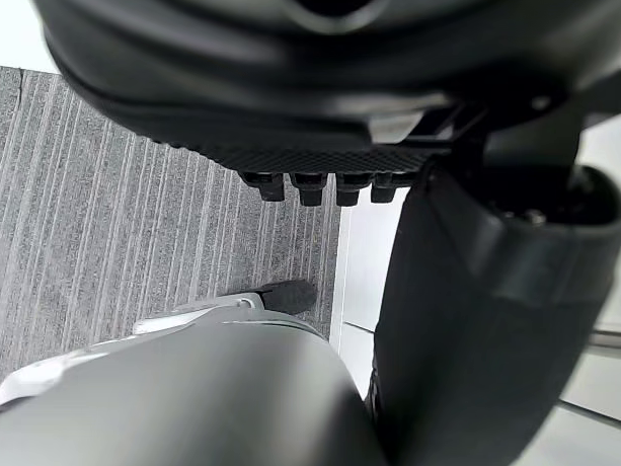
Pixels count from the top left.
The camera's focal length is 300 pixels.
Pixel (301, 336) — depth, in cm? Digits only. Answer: 9.8
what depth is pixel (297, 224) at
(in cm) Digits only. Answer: 63.7
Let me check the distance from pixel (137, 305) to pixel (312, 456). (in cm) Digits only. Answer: 59.7
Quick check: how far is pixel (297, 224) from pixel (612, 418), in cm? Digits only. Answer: 54.2
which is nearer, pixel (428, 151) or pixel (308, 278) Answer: pixel (428, 151)
